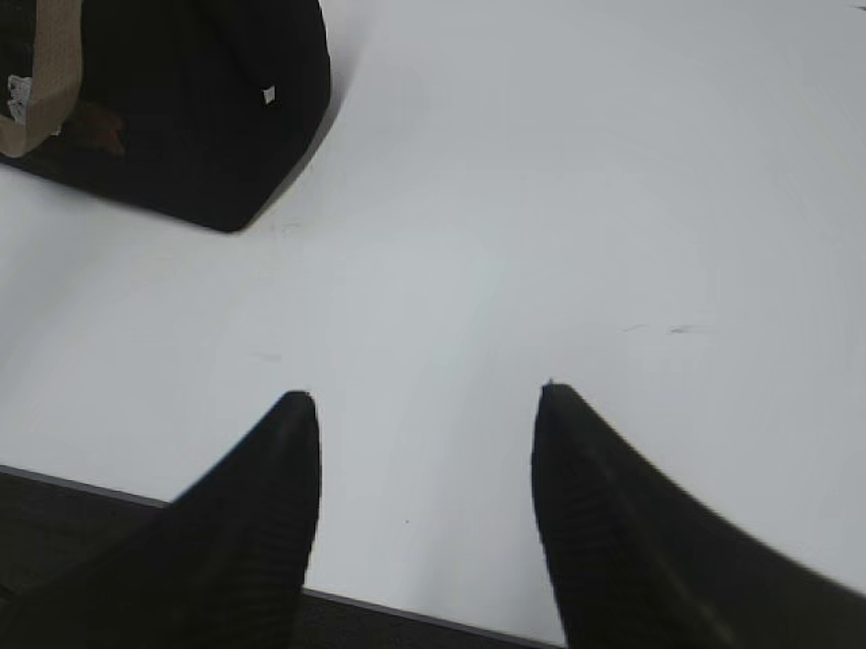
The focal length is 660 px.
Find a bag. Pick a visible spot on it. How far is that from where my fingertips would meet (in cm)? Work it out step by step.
Where the fingertips would meet: at (429, 439), depth ≈ 12.1 cm
Bag: at (203, 102), depth ≈ 39.6 cm
Forward = object depth - fingertip depth = 39.6 - 12.1 = 27.5 cm
Right of the fingertips ≈ -13.7 cm
Down from the fingertips ≈ -14.3 cm
Distance = √(forward² + right² + down²) = √(27.5² + (-13.7)² + (-14.3)²) = 33.9 cm
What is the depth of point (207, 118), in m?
0.403
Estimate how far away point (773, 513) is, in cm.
34.5
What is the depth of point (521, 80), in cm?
55.2
